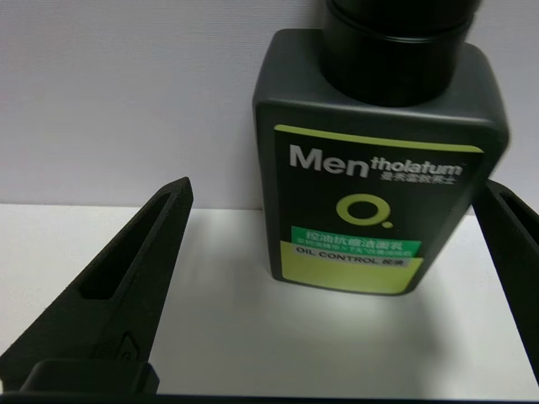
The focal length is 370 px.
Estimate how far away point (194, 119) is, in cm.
14.8
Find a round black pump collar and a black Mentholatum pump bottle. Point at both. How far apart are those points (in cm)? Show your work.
Round black pump collar: pixel (394, 67), depth: about 8.0 cm
Black Mentholatum pump bottle: pixel (352, 196), depth: about 10.9 cm
Difference in the image plane: about 2.8 cm
Depth difference = 10.9 - 8.0 = 2.9 cm
Straight-line distance = sqrt(difference in the image plane^2 + depth difference^2) = sqrt(2.8^2 + 2.9^2) = 4.0 cm
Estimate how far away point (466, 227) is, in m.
0.193
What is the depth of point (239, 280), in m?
0.171
